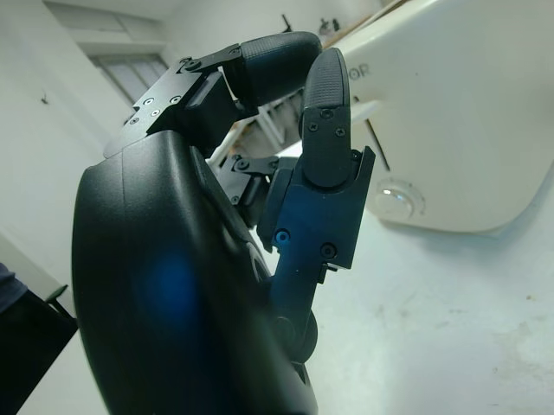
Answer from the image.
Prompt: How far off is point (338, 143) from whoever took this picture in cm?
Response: 7.7 cm.

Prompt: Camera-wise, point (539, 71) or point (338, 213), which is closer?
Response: Point (338, 213).

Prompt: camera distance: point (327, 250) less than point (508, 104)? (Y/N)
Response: Y.

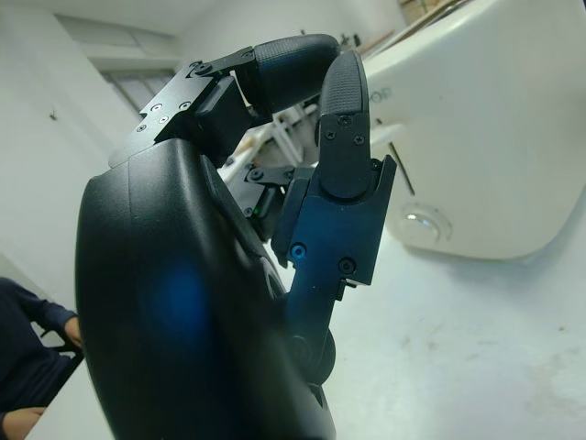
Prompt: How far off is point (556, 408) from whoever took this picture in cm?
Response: 13.2 cm.

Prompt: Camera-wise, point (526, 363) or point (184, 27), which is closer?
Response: Point (526, 363).

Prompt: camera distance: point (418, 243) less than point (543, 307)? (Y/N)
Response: N.

